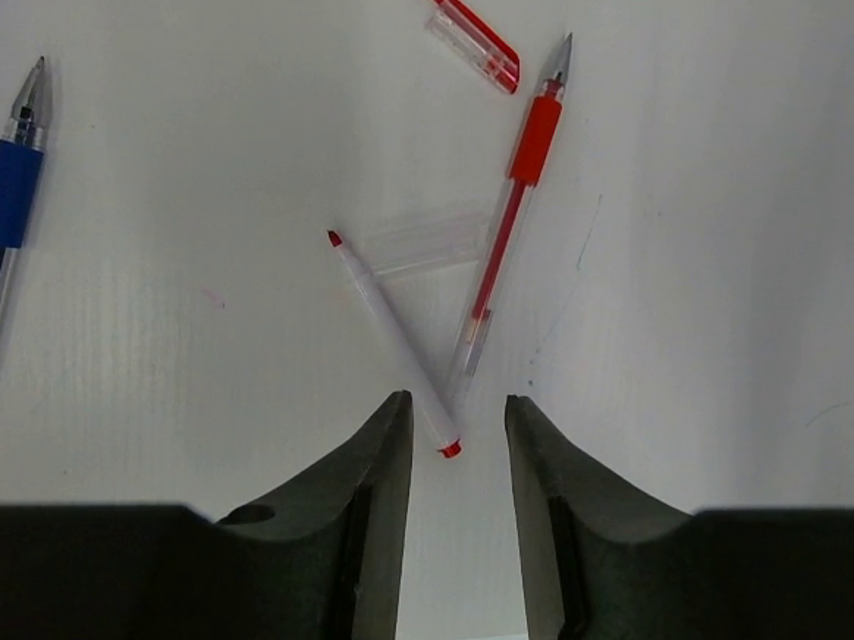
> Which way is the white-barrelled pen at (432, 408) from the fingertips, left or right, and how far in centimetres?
left 1.3 cm
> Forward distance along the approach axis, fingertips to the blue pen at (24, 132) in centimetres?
about 6.7 cm
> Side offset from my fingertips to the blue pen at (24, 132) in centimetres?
left 12.6 cm
